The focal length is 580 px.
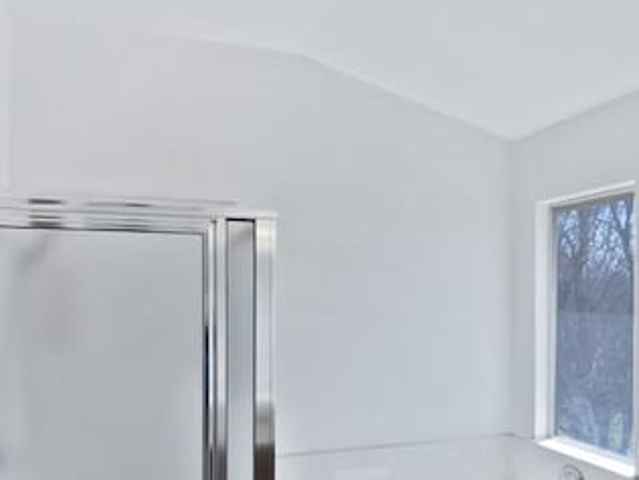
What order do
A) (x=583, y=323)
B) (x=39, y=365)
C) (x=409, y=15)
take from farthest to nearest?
1. (x=583, y=323)
2. (x=409, y=15)
3. (x=39, y=365)

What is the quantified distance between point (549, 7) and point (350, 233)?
1161mm

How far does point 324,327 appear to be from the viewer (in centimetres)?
256

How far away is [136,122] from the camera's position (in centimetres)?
239

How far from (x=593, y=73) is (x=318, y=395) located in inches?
65.3

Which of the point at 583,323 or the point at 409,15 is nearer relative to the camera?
the point at 409,15

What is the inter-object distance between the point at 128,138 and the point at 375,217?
3.63 feet

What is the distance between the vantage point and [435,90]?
2.66 m

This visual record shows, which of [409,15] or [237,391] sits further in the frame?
[409,15]

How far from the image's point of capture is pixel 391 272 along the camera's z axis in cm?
270

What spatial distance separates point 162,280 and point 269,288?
0.27 meters

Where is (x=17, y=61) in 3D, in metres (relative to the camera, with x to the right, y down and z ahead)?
(-1.12, -0.64, 2.26)

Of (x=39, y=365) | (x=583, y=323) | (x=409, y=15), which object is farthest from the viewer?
(x=583, y=323)

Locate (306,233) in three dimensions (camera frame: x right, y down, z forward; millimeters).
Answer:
(-58, -14, 2574)

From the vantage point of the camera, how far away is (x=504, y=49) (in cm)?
221

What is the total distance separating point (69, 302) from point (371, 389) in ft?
5.16

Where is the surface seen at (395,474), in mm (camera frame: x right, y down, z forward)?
(353, 1099, 2599)

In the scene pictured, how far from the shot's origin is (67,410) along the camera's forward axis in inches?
53.6

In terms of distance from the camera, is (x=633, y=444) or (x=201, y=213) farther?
(x=633, y=444)

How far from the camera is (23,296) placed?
137 cm

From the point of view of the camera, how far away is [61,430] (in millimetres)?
1352

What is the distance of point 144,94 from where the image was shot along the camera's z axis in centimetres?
241

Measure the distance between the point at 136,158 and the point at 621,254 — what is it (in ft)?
6.58
